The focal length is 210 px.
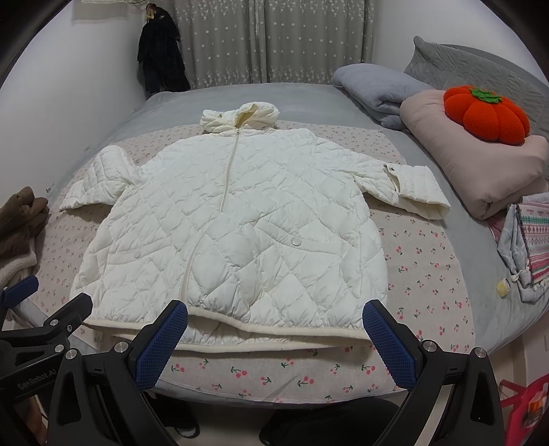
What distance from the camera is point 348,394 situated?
0.189 meters

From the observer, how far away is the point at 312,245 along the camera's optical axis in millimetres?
275

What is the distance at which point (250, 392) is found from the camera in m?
0.193

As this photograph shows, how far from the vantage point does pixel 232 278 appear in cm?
22.5

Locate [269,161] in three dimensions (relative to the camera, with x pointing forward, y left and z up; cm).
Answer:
(44.2, 1.5, 17.0)

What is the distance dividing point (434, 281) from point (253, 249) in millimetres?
293

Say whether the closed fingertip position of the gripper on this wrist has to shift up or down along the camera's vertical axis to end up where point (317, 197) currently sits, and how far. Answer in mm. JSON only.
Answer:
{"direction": "up", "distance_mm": 107}

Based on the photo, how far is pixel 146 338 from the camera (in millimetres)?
77

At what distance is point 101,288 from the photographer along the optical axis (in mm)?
219

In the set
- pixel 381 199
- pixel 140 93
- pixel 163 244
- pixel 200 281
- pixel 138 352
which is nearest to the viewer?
pixel 138 352

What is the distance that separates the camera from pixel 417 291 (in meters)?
0.263

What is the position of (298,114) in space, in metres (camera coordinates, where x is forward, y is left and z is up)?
(0.766, -0.093, 0.520)

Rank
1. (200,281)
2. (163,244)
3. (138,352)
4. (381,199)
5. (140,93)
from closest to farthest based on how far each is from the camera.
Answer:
(138,352) → (200,281) → (163,244) → (381,199) → (140,93)

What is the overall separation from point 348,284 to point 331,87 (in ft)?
5.039

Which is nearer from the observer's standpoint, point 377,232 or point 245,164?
point 377,232

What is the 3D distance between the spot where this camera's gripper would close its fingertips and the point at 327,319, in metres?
0.099

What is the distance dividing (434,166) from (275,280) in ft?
2.155

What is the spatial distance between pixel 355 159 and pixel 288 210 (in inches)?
9.91

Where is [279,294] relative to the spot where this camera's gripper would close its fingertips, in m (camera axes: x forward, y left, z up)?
(0.105, -0.003, -0.026)

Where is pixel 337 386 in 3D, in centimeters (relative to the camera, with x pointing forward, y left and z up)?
(19.5, -7.2, -17.1)

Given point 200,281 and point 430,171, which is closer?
point 200,281

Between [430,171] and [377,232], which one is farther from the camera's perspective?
[430,171]

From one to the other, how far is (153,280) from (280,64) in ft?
8.103

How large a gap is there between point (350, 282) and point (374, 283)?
0.029 m

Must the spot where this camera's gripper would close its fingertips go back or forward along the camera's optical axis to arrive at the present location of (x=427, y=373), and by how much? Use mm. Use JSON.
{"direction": "back", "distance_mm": 78}

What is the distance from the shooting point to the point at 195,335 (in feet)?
0.702

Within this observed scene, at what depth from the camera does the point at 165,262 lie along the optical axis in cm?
26.3
